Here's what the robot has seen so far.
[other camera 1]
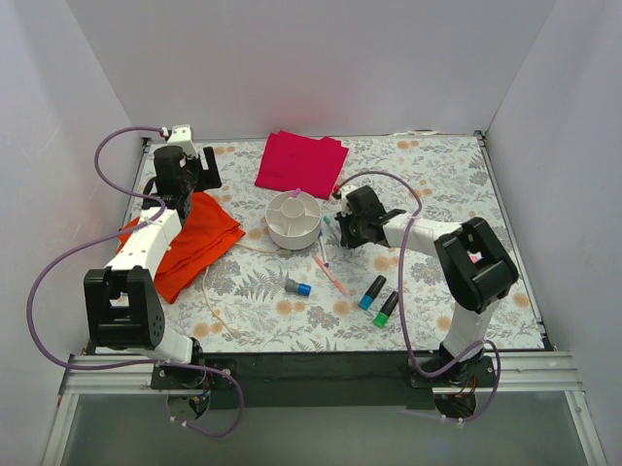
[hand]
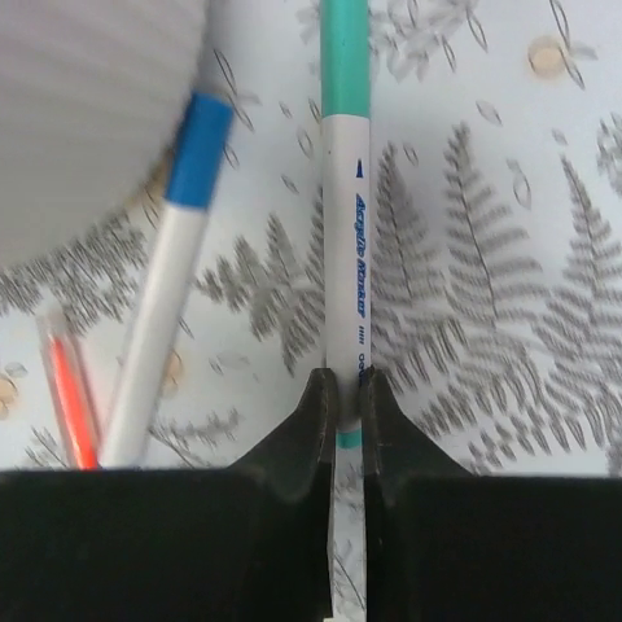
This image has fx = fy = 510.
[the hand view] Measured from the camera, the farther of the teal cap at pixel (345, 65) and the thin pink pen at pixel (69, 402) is the thin pink pen.
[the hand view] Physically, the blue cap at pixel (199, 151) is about 3.0 cm in length.
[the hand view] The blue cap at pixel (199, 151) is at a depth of 13.6 cm.
